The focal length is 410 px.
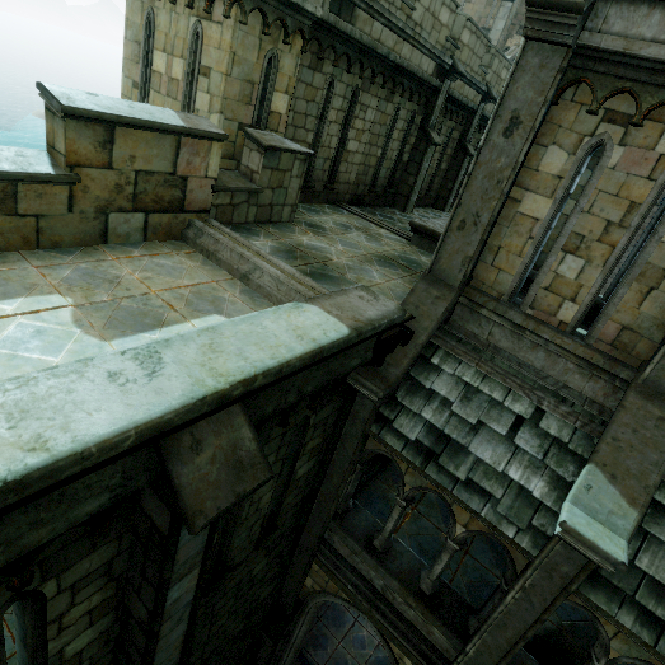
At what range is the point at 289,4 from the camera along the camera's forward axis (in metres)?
7.06

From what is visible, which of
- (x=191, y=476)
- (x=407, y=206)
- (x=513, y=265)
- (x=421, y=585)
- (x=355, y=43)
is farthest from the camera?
(x=407, y=206)

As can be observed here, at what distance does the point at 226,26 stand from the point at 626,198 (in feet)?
22.7

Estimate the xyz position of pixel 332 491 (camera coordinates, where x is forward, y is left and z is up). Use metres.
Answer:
(7.32, -0.02, -2.75)

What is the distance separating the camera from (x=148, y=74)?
8.35 metres

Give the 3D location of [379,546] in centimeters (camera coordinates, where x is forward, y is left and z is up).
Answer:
(739, -85, -372)

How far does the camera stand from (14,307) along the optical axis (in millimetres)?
4245

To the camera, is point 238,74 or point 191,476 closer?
point 191,476

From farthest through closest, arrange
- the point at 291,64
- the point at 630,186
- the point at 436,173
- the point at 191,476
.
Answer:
the point at 436,173 → the point at 291,64 → the point at 630,186 → the point at 191,476

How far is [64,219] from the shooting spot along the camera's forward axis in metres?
5.35

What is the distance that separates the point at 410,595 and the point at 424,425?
2.95 meters

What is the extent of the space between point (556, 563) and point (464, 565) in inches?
162

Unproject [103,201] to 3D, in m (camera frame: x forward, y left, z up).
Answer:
(5.59, 3.11, 1.80)

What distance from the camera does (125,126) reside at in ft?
17.3

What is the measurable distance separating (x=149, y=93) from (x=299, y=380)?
25.6 feet

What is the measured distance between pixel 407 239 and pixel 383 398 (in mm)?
5468

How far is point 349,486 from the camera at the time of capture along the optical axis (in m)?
7.63

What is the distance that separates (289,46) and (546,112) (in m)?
5.31

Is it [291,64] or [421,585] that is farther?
[291,64]

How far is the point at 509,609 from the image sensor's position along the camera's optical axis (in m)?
5.72

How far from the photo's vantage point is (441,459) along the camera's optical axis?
19.8ft

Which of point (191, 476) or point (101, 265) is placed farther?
point (101, 265)

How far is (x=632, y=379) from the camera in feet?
17.0
